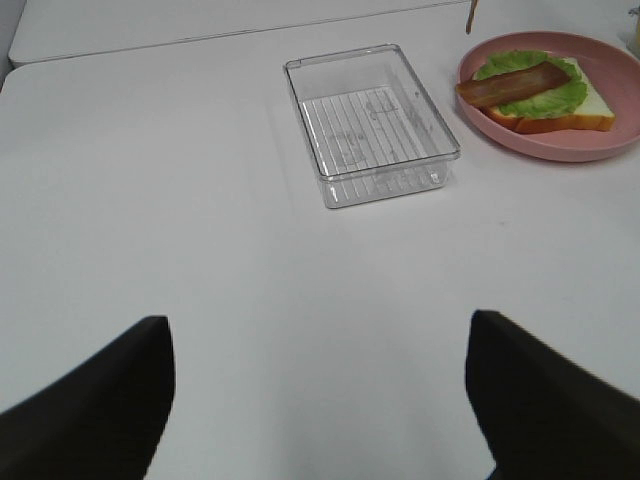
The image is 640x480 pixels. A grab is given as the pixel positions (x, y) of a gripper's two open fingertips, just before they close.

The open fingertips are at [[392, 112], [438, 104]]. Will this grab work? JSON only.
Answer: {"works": true}

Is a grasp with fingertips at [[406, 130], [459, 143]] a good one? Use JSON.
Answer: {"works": true}

